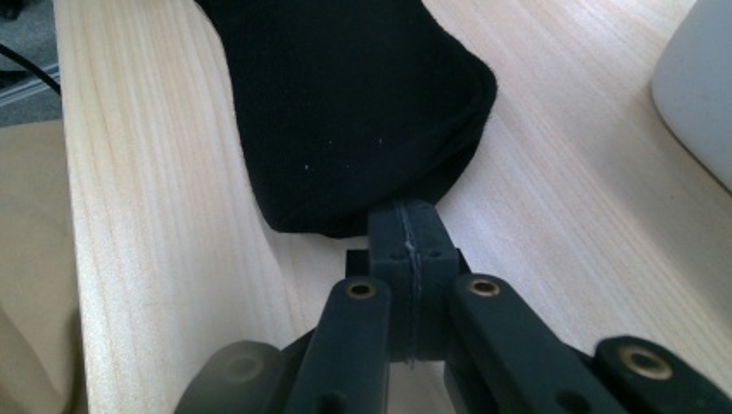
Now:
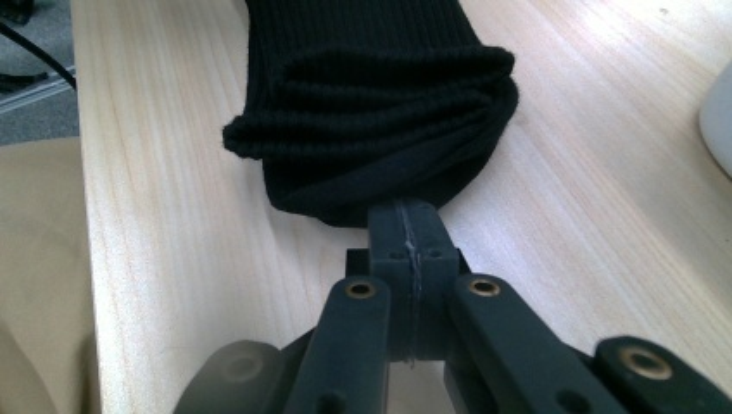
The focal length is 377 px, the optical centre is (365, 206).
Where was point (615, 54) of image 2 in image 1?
[577, 26]
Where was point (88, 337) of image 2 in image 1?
[77, 311]
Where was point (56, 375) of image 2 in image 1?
[46, 347]
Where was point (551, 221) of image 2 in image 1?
[510, 182]
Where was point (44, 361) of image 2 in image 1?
[34, 334]
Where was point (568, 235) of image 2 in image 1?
[525, 195]
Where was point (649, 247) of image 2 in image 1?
[601, 204]
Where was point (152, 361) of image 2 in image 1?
[130, 316]
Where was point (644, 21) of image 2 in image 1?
out of view
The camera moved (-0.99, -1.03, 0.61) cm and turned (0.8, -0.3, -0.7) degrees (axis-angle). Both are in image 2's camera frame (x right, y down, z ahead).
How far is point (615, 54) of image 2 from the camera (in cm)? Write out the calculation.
Match in image 1: (577, 26)
Lens distortion: small
With the camera's turn undone = (577, 26) rotated by (-0.8, 0.3, 0.7) degrees = (580, 34)
Parallax in x = 580 - 615 = -35 px
Pixels from centre = 580 - 365 = 215 px
Depth = (focal length × move right - pixels from centre × move ahead) / parallax = (377 × (-0.99) - 215 × 0.61) / (-35) = (-373.23 - 131.15) / (-35) = -504.38 / (-35) = 14.4 cm
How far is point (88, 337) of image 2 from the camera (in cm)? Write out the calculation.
Match in image 1: (77, 311)
Lens distortion: small
With the camera's turn undone = (77, 311) rotated by (-0.8, 0.3, 0.7) degrees = (78, 313)
Parallax in y = 313 - 337 = -24 px
Pixels from centre = 313 - 206 = 107 px
Depth = (focal length × move down - pixels from centre × move ahead) / parallax = (377 × (-1.03) - 107 × 0.61) / (-24) = (-388.31 - 65.27) / (-24) = -453.58 / (-24) = 18.9 cm
